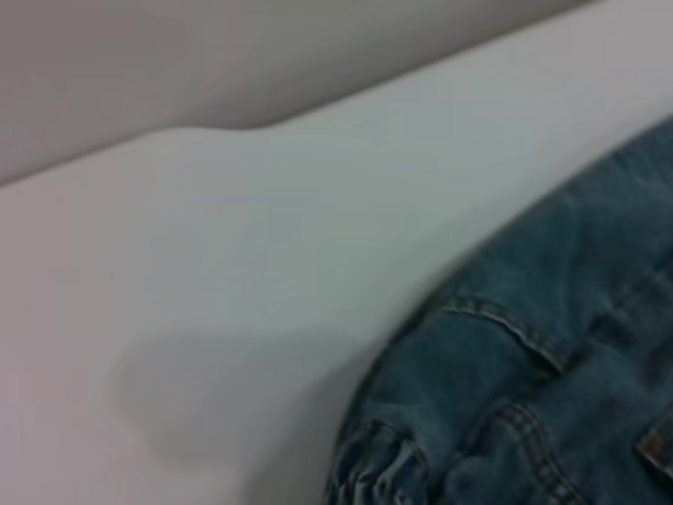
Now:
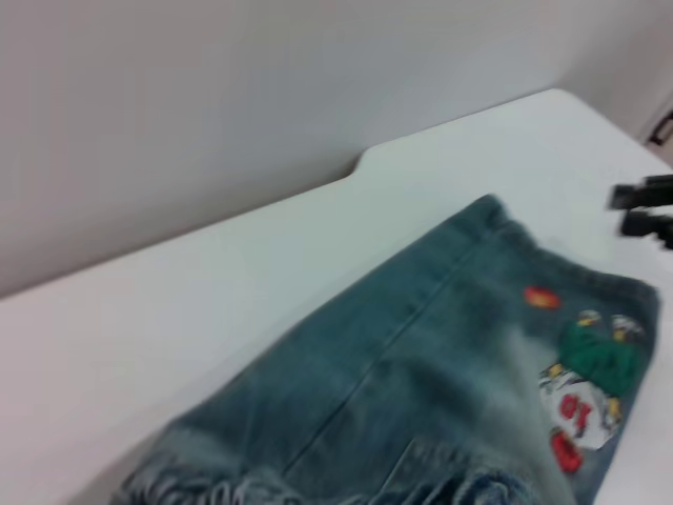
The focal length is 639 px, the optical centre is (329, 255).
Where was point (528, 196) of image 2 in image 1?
out of view
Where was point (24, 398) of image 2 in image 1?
[305, 221]
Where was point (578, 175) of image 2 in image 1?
out of view
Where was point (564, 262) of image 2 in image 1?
out of view
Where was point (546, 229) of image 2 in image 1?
out of view
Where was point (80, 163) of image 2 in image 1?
out of view
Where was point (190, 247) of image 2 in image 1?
[471, 57]
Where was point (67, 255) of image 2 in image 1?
[335, 70]
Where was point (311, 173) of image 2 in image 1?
out of view
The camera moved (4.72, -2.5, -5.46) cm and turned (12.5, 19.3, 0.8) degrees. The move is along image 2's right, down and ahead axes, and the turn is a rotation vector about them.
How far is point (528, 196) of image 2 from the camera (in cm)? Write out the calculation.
Match in image 1: out of view, so can't triangulate
Estimated depth ≈ 63.7 cm
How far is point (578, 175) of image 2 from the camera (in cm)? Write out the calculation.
Match in image 1: out of view, so can't triangulate
Estimated depth ≈ 69.8 cm
